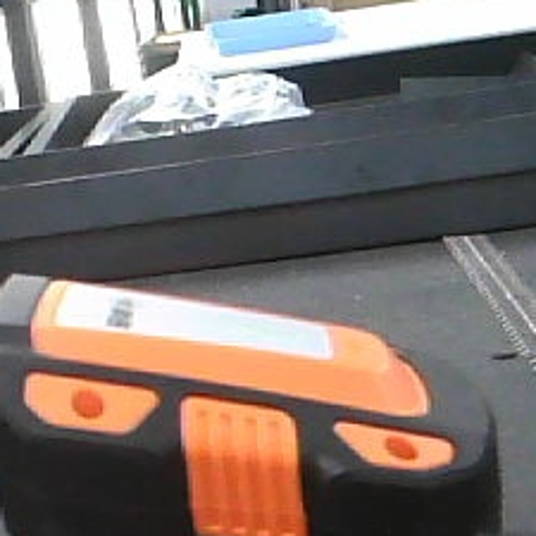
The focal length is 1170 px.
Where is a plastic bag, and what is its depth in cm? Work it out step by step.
Location: (177, 98)
Edge pixels: (108, 109), (292, 83)
Apparent span = sqrt((292 - 108)^2 + (109 - 83)^2) = 186 px
Physical span ≈ 25.7 cm
Distance = focal length * physical span / apparent span = 1170 * 25.7 / 186 = 161.7 cm
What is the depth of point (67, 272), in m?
0.844
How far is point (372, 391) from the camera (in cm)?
22.6
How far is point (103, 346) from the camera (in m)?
0.220
